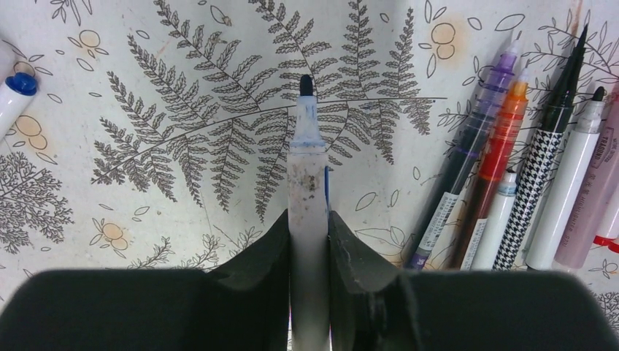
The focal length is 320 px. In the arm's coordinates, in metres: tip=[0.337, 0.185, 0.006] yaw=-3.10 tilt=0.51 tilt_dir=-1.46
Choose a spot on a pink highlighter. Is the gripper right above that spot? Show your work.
Pink highlighter: pixel (598, 186)
Where the gripper would land: (310, 217)
Error right in the image ≈ 0.125 m
Error up in the image ≈ 0.018 m
Image right, in the arm's axes = (cos(yaw), sin(yaw)) = (cos(-3.10), sin(-3.10)) = (-0.999, -0.042)
Image up, in the arm's axes = (-sin(yaw), cos(yaw)) = (0.042, -0.999)
Move = error right * image right + error up * image up = 0.125 * (-0.999, -0.042) + 0.018 * (0.042, -0.999) = (-0.124, -0.023) m
New position = tip + move = (0.337, 0.185) + (-0.124, -0.023) = (0.213, 0.162) m
Length of the move = sqrt((-0.124)^2 + (-0.023)^2) = 0.126 m
Lined up (within 0.02 m)? 0.126 >= 0.02, so no
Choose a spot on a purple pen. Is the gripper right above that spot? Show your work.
Purple pen: pixel (480, 120)
Where the gripper would land: (310, 217)
Error right in the image ≈ 0.068 m
Error up in the image ≈ 0.047 m
Image right, in the arm's axes = (cos(yaw), sin(yaw)) = (cos(-3.10), sin(-3.10)) = (-0.999, -0.042)
Image up, in the arm's axes = (-sin(yaw), cos(yaw)) = (0.042, -0.999)
Move = error right * image right + error up * image up = 0.068 * (-0.999, -0.042) + 0.047 * (0.042, -0.999) = (-0.066, -0.050) m
New position = tip + move = (0.337, 0.185) + (-0.066, -0.050) = (0.271, 0.135) m
Length of the move = sqrt((-0.066)^2 + (-0.050)^2) = 0.083 m
Lined up (within 0.02 m)? 0.083 >= 0.02, so no
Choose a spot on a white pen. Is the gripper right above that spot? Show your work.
White pen: pixel (585, 133)
Where the gripper would land: (310, 217)
Error right in the image ≈ 0.112 m
Error up in the image ≈ 0.041 m
Image right, in the arm's axes = (cos(yaw), sin(yaw)) = (cos(-3.10), sin(-3.10)) = (-0.999, -0.042)
Image up, in the arm's axes = (-sin(yaw), cos(yaw)) = (0.042, -0.999)
Move = error right * image right + error up * image up = 0.112 * (-0.999, -0.042) + 0.041 * (0.042, -0.999) = (-0.110, -0.046) m
New position = tip + move = (0.337, 0.185) + (-0.110, -0.046) = (0.227, 0.139) m
Length of the move = sqrt((-0.110)^2 + (-0.046)^2) = 0.119 m
Lined up (within 0.02 m)? 0.119 >= 0.02, so no
